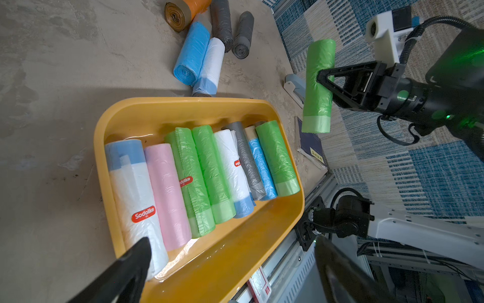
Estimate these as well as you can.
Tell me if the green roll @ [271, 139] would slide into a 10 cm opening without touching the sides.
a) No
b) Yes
b)
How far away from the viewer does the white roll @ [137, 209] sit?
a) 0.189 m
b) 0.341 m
a)
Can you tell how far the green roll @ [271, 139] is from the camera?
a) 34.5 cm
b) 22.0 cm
a)
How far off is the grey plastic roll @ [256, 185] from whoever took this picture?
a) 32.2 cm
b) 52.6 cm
a)
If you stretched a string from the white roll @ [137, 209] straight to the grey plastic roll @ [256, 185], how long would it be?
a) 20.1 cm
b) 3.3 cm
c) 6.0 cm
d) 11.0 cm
a)
